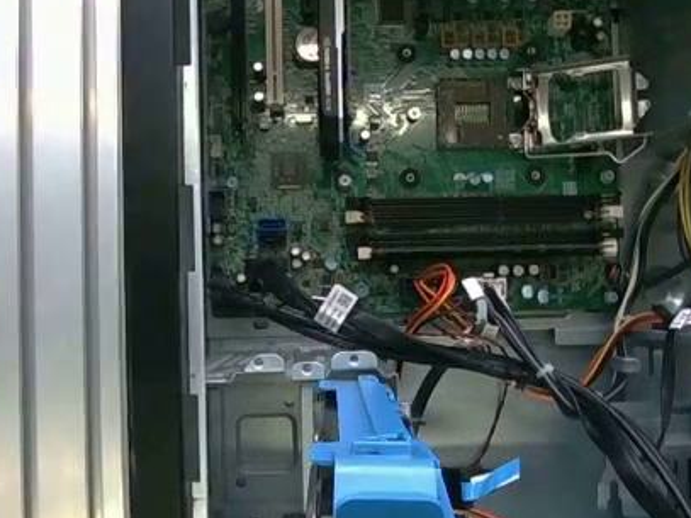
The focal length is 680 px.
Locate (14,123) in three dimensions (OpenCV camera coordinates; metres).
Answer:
(-0.206, -0.085, 0.415)

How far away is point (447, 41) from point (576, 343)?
0.646ft

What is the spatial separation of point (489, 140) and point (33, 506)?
35.7 cm

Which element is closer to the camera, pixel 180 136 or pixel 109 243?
pixel 180 136

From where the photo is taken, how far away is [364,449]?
13.2 centimetres

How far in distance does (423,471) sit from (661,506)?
221 millimetres

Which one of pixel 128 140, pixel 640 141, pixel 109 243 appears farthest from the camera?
pixel 109 243

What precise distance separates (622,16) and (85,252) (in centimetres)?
35.9

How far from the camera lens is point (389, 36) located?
41.0 cm

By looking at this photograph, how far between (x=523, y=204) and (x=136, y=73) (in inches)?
9.48

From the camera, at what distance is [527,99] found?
1.332 feet

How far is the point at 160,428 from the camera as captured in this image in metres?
0.235

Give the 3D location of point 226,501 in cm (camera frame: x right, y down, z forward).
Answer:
(-7.2, 14.7, 40.0)

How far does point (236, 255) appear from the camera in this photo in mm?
395

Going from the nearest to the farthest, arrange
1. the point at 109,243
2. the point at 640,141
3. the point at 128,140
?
the point at 128,140 < the point at 640,141 < the point at 109,243

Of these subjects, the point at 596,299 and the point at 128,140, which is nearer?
the point at 128,140

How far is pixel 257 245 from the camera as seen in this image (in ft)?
1.294

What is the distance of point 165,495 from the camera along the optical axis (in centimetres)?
23.4

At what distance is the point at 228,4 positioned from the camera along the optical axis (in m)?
0.404

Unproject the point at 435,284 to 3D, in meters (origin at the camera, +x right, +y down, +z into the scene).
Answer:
(0.048, 0.014, 0.365)

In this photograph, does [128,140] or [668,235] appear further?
[668,235]

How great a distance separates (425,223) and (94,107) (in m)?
0.218

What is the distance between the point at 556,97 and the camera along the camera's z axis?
1.348ft
